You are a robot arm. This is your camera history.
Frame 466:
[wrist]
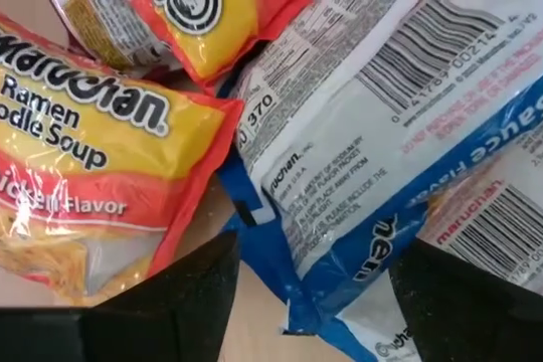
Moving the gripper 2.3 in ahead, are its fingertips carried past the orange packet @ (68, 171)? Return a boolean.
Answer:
true
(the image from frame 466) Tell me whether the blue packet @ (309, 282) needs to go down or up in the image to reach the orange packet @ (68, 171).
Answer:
up
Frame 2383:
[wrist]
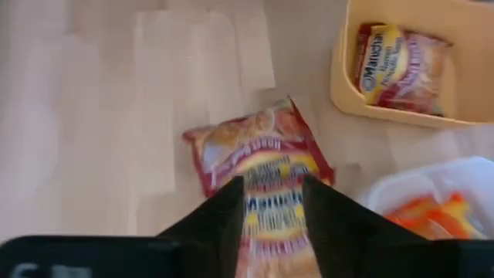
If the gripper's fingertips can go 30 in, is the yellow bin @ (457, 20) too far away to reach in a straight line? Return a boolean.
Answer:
false
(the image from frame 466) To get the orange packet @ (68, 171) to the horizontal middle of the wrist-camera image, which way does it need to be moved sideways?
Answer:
right
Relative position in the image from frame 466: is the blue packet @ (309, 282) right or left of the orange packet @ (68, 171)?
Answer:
right
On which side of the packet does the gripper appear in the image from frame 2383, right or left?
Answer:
left
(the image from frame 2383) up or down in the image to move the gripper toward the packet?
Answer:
up
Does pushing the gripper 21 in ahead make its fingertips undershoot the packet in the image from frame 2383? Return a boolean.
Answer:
false
